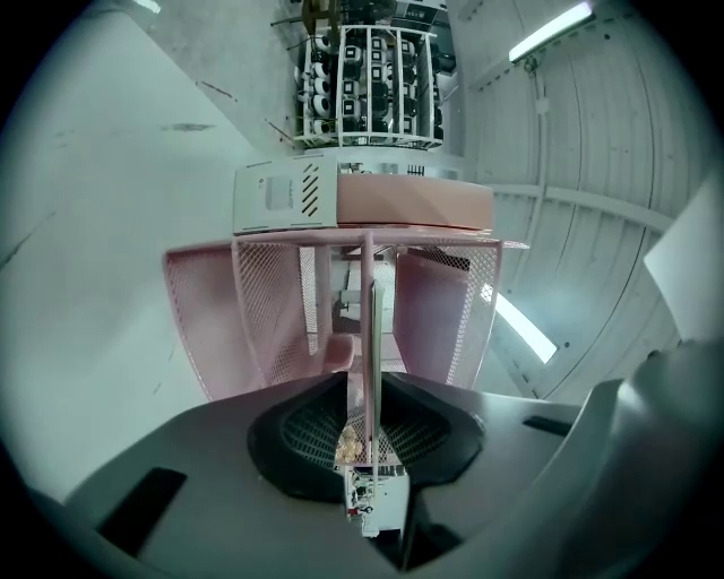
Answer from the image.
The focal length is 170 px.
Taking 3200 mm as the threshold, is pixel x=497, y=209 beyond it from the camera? No.
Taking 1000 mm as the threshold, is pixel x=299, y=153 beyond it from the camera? Yes.
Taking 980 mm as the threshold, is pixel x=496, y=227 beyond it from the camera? Yes.
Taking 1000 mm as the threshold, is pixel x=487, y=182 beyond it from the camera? Yes.
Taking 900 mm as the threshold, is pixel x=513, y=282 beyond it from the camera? Yes.
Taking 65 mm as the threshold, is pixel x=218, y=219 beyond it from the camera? Yes.
